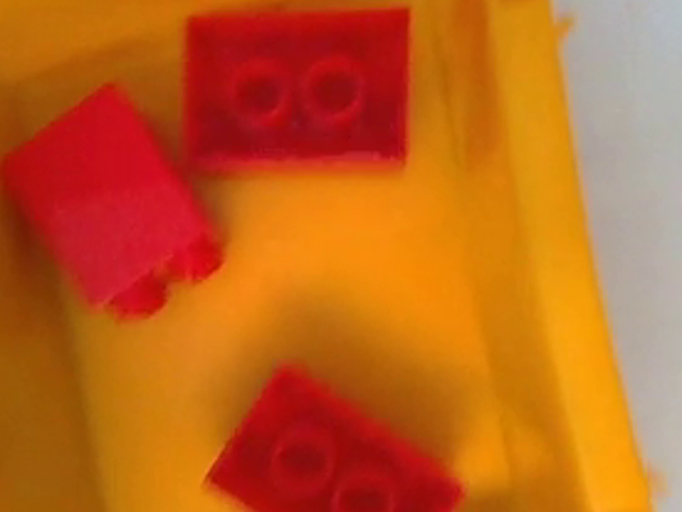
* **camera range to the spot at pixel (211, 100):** 21 centimeters
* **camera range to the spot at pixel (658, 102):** 24 centimeters
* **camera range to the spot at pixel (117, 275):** 20 centimeters
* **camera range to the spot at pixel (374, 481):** 21 centimeters
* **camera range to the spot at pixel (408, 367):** 23 centimeters
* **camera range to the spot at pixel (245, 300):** 23 centimeters
